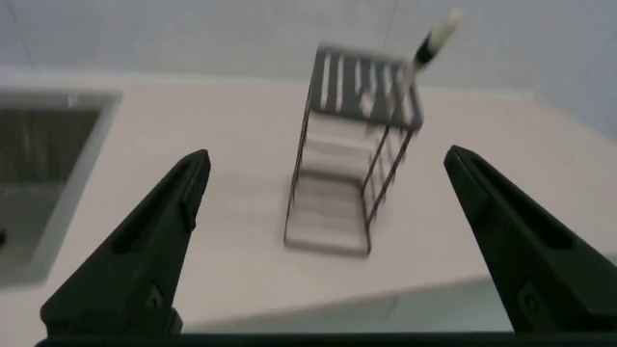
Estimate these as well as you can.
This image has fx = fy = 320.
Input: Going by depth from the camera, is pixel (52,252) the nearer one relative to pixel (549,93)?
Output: yes
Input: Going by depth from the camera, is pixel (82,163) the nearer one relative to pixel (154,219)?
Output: no
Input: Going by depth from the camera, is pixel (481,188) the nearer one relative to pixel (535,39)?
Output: yes
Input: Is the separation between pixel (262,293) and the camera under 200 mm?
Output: no
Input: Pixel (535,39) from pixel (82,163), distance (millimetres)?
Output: 1150 mm
